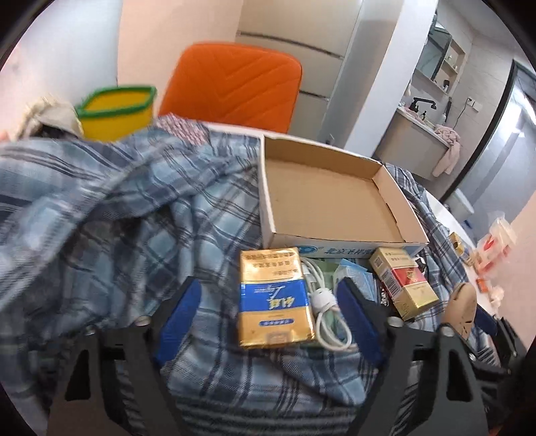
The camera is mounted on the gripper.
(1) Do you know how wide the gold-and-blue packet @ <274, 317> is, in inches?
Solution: 2.1
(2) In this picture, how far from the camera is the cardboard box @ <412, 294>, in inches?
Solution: 6.2
